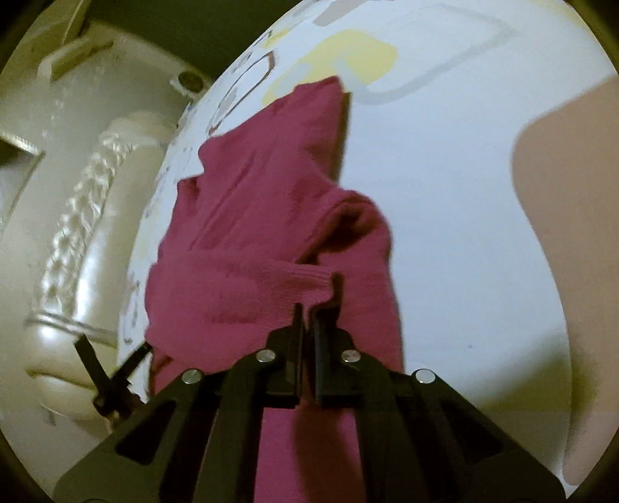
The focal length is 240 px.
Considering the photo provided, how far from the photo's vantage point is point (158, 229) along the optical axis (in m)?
0.554

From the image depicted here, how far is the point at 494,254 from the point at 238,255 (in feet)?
0.483

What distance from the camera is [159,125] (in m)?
1.323

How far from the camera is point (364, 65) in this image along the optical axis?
173mm

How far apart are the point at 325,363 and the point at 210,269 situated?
13.2 centimetres

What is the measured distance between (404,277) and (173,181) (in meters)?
0.733

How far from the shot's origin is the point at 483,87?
89mm

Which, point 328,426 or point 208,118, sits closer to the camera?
point 328,426

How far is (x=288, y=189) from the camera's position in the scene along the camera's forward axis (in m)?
0.139

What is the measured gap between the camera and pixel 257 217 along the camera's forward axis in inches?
6.18

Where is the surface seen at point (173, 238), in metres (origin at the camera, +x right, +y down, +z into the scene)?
(-0.202, -0.015, 0.311)

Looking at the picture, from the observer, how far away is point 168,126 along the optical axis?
138.5cm

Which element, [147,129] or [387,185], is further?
[147,129]

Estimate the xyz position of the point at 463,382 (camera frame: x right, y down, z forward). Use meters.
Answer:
(0.059, 0.052, 0.067)

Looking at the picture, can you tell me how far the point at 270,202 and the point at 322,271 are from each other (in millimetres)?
62

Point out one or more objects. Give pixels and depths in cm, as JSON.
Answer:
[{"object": "sweater", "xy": [252, 247], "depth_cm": 15.3}]

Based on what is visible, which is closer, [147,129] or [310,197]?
[310,197]

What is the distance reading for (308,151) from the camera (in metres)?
0.143
